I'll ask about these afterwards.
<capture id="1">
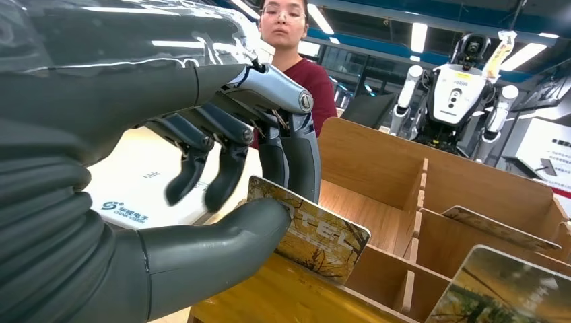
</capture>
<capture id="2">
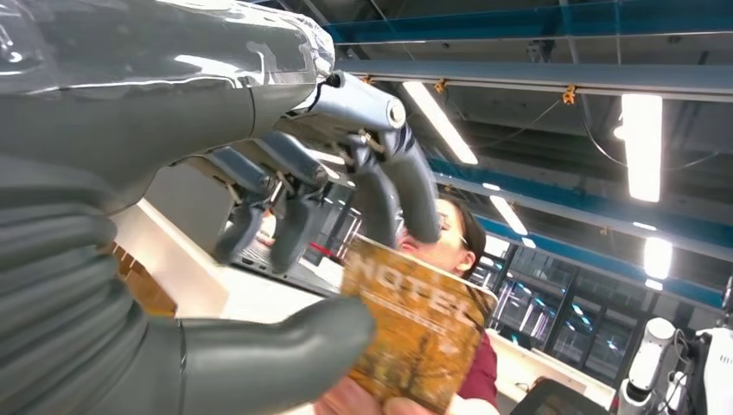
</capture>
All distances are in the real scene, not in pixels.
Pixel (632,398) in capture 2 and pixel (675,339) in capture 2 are 0.29 m apart.
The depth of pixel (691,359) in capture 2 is 1.44 m.
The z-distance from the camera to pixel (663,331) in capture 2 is 1.49 m.
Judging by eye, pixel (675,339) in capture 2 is 1.47 m from the camera.
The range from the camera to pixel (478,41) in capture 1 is 1.89 m.
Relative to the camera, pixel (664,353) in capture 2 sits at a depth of 1.48 m.
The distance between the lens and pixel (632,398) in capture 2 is 1.45 m.
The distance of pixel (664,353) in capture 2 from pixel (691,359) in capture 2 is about 0.09 m.
